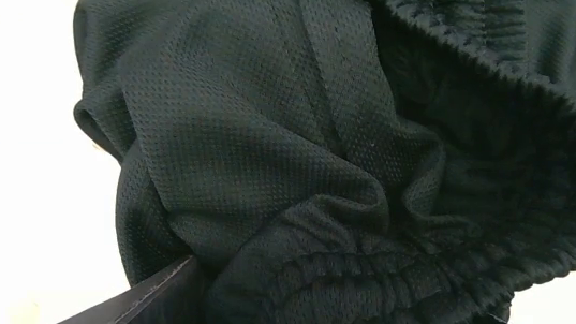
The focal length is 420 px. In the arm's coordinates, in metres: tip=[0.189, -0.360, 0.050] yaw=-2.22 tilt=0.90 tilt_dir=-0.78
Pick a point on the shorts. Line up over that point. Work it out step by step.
Shorts: at (330, 205)
Spot straight below the gripper: (293, 267)
Gap right in the picture ≈ 0.006 m
Gap up in the picture ≈ 0.021 m
Picture right, in the arm's axes = (cos(yaw), sin(yaw)) = (cos(-2.22), sin(-2.22)) = (-0.605, -0.797)
Picture up, in the arm's axes = (-sin(yaw), cos(yaw)) = (0.797, -0.605)
Move = gap right · picture right + gap up · picture up = 0.006 · (-0.605, -0.797) + 0.021 · (0.797, -0.605) = (0.013, -0.017) m
Target = tip + move = (0.189, -0.360) + (0.013, -0.017) = (0.202, -0.377) m
Distance to move = √(0.013² + (-0.017)²) = 0.021 m
Lined up already (within 0.02 m)? 0.021 ≥ 0.02, so no
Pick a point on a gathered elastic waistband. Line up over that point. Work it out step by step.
Gathered elastic waistband: at (483, 205)
Spot straight below the gripper: (293, 267)
Gap right in the picture ≈ 0.049 m
Gap up in the picture ≈ 0.021 m
Picture right, in the arm's axes = (cos(yaw), sin(yaw)) = (cos(-2.22), sin(-2.22)) = (-0.605, -0.797)
Picture up, in the arm's axes = (-sin(yaw), cos(yaw)) = (0.797, -0.605)
Move = gap right · picture right + gap up · picture up = 0.049 · (-0.605, -0.797) + 0.021 · (0.797, -0.605) = (-0.013, -0.052) m
Target = tip + move = (0.189, -0.360) + (-0.013, -0.052) = (0.176, -0.412) m
Distance to move = √((-0.013)² + (-0.052)²) = 0.054 m
Lined up already (within 0.02 m)? 0.054 ≥ 0.02, so no
